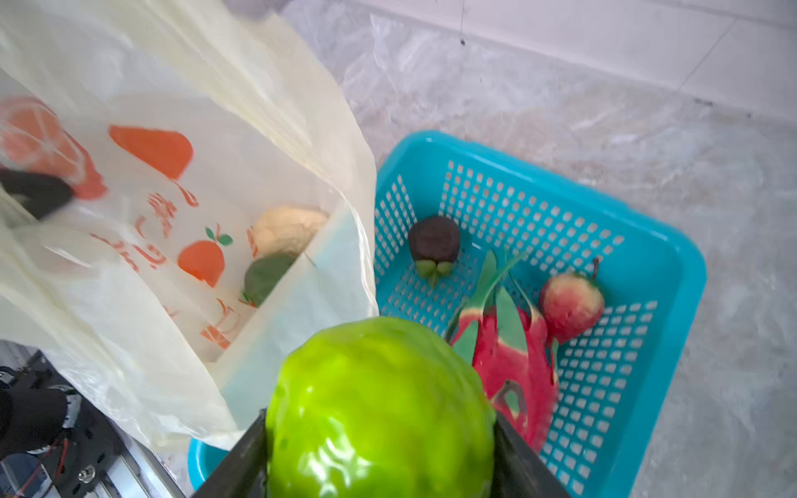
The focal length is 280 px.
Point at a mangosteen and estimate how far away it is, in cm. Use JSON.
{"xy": [433, 241], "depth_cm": 29.9}
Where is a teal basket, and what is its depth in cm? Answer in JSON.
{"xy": [517, 202], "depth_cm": 26.5}
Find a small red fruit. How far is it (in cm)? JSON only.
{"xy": [571, 306], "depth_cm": 25.0}
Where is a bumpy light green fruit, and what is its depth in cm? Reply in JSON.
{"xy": [379, 388], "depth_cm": 6.5}
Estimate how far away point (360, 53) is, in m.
0.503
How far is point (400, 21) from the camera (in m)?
0.512
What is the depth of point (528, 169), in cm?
24.6
